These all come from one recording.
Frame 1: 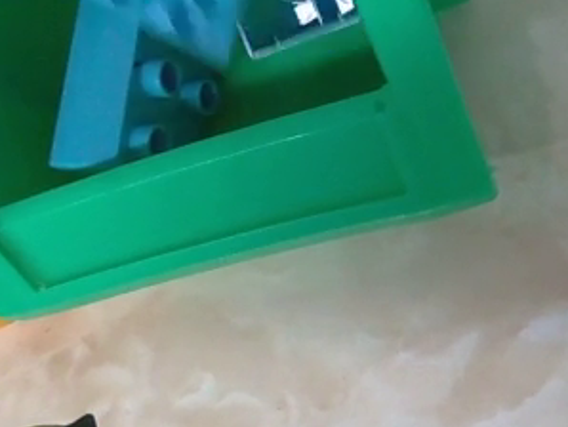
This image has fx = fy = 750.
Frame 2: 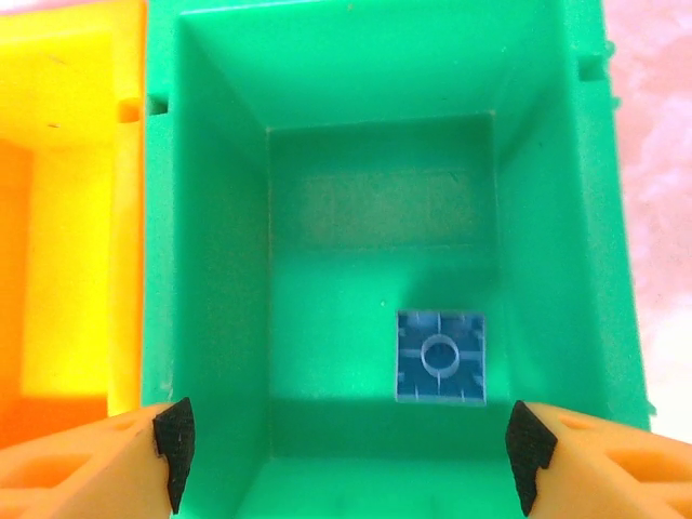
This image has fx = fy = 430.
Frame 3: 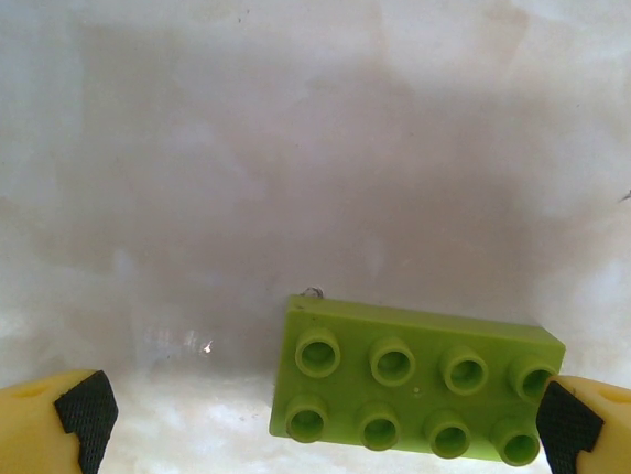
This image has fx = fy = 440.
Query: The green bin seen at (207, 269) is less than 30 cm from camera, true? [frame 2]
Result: yep
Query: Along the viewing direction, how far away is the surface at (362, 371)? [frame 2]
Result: The camera is 17.5 cm from the surface at (362, 371).
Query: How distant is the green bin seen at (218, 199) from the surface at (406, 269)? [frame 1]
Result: That's roughly 4.9 cm.
